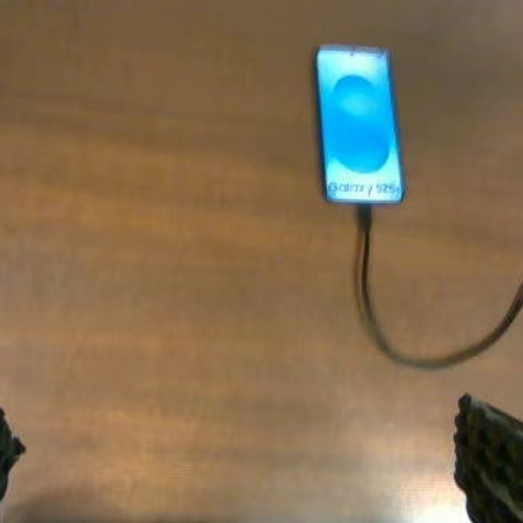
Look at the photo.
**Question:** Which way must you shift to be aligned with the phone near (363,179): left or right?
**Answer:** right

